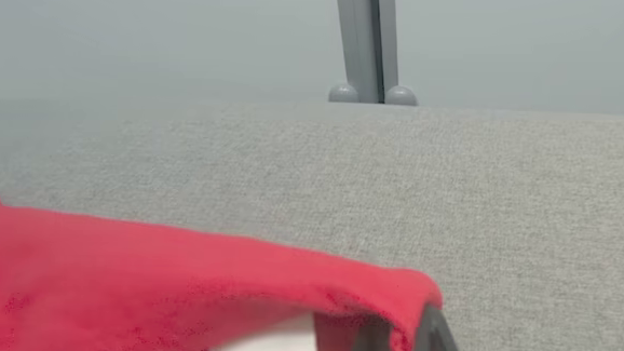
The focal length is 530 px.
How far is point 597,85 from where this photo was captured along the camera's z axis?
0.605 m

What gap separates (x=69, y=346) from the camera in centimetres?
13.0

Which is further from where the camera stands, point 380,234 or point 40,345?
point 380,234

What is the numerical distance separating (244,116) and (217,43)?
39.5 centimetres

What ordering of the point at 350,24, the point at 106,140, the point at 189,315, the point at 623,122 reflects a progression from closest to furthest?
the point at 189,315 → the point at 623,122 → the point at 106,140 → the point at 350,24

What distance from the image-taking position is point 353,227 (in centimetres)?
23.1

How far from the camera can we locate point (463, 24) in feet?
2.048

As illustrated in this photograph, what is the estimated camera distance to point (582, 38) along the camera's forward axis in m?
0.586

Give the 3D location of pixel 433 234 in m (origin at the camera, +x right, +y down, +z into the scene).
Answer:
(0.050, 0.024, 0.220)

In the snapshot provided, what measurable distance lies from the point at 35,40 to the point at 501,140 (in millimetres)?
719

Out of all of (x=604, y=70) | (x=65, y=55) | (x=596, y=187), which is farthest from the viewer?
(x=65, y=55)

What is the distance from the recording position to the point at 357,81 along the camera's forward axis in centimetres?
71.0

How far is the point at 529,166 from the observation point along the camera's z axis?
0.266 meters

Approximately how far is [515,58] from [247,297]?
1.928ft

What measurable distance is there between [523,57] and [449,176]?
0.420 meters

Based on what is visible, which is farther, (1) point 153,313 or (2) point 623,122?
(2) point 623,122

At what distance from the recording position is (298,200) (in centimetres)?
25.6

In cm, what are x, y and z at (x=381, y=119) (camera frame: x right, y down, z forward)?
(4.3, -3.4, 34.2)

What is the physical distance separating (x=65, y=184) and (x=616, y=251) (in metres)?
0.268

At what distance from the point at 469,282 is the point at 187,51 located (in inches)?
24.90

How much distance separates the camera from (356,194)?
256mm

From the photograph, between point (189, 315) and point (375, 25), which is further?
point (375, 25)

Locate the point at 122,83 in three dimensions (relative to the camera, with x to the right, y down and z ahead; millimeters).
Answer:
(-256, -120, 809)
